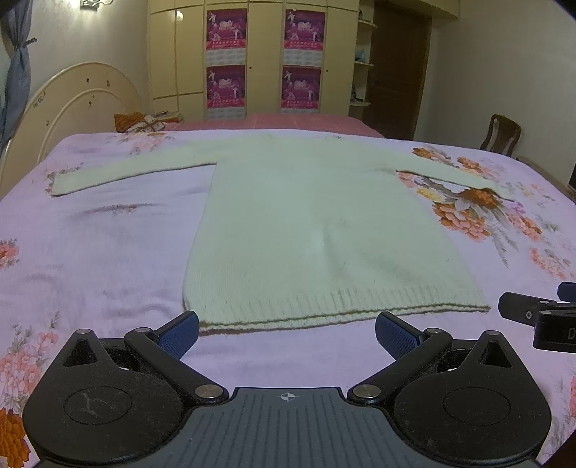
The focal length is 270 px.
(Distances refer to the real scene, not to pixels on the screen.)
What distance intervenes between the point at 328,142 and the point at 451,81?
329.1cm

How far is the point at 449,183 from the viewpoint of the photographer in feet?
1.765

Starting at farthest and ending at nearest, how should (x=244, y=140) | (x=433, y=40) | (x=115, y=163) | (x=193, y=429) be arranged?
(x=433, y=40) → (x=244, y=140) → (x=115, y=163) → (x=193, y=429)

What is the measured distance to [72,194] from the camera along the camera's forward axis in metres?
0.391

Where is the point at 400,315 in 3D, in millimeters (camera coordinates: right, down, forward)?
(113, 67, 252)

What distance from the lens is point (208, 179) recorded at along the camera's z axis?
45.8cm

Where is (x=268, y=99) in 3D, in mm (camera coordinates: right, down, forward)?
(-234, -1579, 2490)

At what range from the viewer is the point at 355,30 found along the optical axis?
2.069 m

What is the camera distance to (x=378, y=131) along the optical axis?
10.936 ft

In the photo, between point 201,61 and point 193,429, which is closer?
point 193,429

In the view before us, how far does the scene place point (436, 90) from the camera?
2.834 meters

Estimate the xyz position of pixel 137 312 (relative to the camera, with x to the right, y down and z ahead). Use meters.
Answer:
(-0.151, 0.062, 0.229)

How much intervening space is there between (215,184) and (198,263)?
0.196m

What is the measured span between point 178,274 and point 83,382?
0.233 metres

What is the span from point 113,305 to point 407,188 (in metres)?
0.526

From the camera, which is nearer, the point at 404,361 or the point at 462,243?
the point at 404,361

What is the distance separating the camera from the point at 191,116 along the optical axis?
2.455 metres

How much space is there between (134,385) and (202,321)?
7.11 inches

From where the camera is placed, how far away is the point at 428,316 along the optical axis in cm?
24.9

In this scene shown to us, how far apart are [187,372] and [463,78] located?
3741 millimetres

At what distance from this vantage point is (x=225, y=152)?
0.556 meters

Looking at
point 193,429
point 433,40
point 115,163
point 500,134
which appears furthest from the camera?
point 433,40

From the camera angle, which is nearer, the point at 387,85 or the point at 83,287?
the point at 83,287
